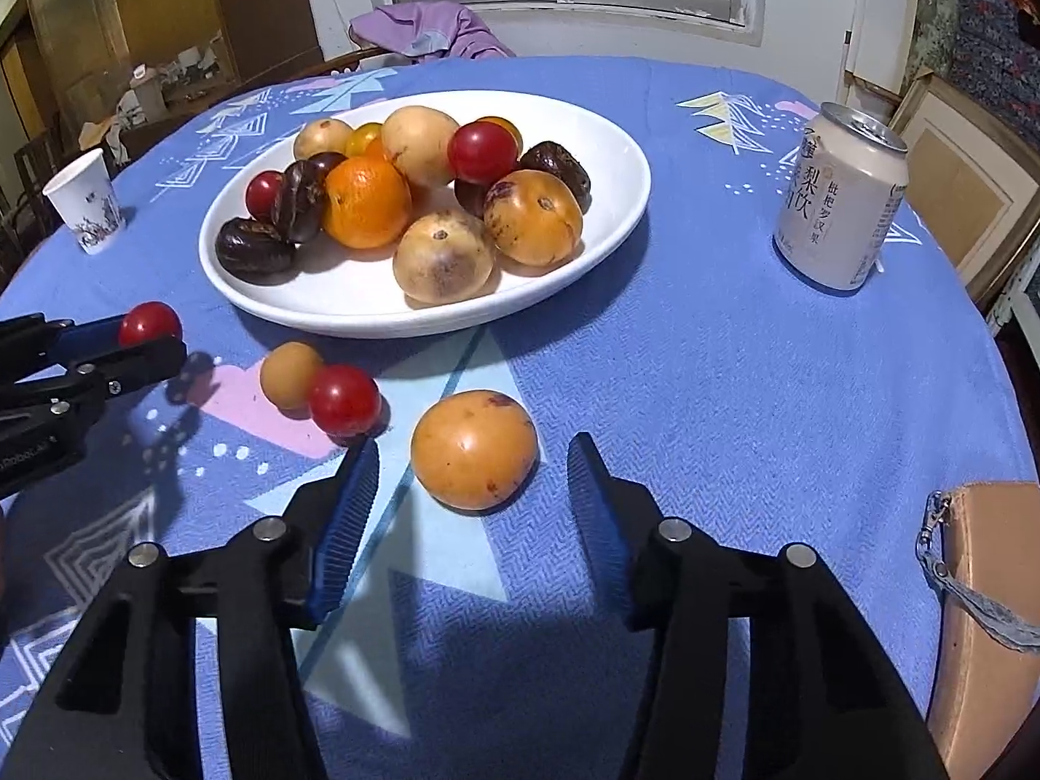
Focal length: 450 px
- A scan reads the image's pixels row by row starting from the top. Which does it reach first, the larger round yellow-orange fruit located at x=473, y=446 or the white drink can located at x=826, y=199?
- The white drink can
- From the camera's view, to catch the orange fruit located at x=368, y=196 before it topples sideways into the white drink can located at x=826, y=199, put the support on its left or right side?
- Right
